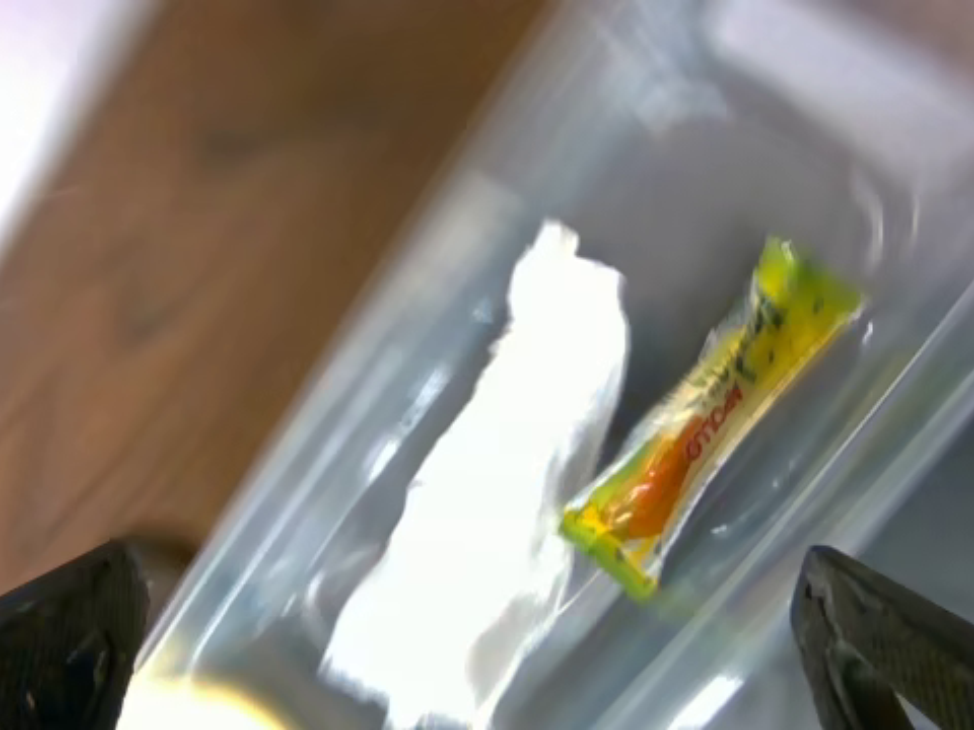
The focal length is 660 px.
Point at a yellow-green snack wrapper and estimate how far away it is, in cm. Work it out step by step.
Pixel: (625, 516)
Edges: (601, 564), (817, 267)
Size in the image = √((817 − 601)² + (564 − 267)²) = 367 px
Physical size ≈ 13.6 cm
Distance = focal length × physical size / size in the image = 660 × 13.6 / 367 = 24.5 cm
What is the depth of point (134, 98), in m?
0.325
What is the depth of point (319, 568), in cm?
29.9
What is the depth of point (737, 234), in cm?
25.8
